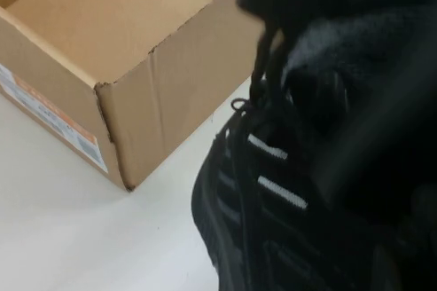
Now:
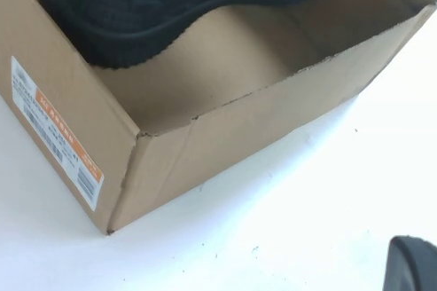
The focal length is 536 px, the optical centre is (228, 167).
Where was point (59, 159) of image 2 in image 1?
[61, 133]
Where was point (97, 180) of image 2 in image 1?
[93, 143]
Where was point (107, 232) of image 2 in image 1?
[128, 188]
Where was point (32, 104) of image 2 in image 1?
[17, 90]
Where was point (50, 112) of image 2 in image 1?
[32, 92]
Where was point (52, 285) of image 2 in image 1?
[92, 251]
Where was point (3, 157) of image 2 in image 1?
[15, 148]
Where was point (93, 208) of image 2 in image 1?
[106, 170]
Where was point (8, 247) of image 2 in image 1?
[43, 229]
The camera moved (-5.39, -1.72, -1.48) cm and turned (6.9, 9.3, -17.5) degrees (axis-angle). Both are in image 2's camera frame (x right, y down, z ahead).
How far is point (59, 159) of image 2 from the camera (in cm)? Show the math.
Match in image 1: (61, 133)
Lens distortion: small
With the camera's turn undone = (61, 133) rotated by (-6.9, -9.3, 17.5) degrees = (-28, 131)
Disparity in x = -28 - 59 = -87 px
Pixels from centre = -28 - 228 = -256 px
Depth = (focal length × move right - pixels from centre × move ahead) / disparity = (536 × (-5.39) - (-256) × (-1.48)) / (-87) = (-2889.04 - 378.88) / (-87) = -3267.92 / (-87) = 37.6 cm
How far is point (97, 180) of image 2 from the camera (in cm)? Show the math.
Match in image 1: (93, 143)
Lens distortion: small
With the camera's turn undone = (93, 143) rotated by (-6.9, -9.3, 17.5) degrees = (2, 152)
Disparity in x = 2 - 97 = -95 px
Pixels from centre = 2 - 228 = -226 px
Depth = (focal length × move right - pixels from centre × move ahead) / disparity = (536 × (-5.39) - (-226) × (-1.48)) / (-95) = (-2889.04 - 334.48) / (-95) = -3223.52 / (-95) = 33.9 cm
